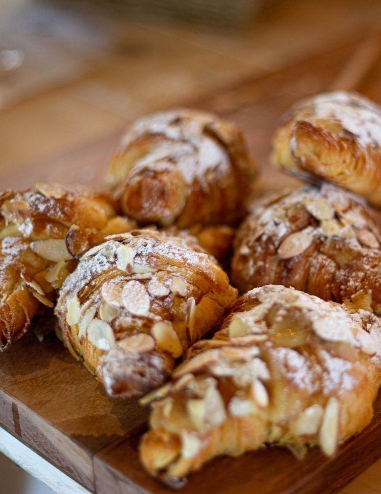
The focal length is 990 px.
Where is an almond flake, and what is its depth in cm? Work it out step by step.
Pixel: (330, 427)
Edge pixels: (327, 455), (333, 397)
Apparent size = sqrt((333 - 327)**2 + (455 - 397)**2) = 58 px
Physical size ~ 2.1 cm
Depth = focal length * physical size / apparent size = 990 * 2.1 / 58 = 35.8 cm
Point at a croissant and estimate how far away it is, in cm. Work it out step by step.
Pixel: (140, 308)
Edge pixels: (77, 357), (207, 255)
Apparent size = sqrt((207 - 77)**2 + (357 - 255)**2) = 165 px
Physical size ~ 6.4 cm
Depth = focal length * physical size / apparent size = 990 * 6.4 / 165 = 38.4 cm
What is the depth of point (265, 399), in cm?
34.6
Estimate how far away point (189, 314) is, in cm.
38.0
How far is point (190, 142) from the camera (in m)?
0.504
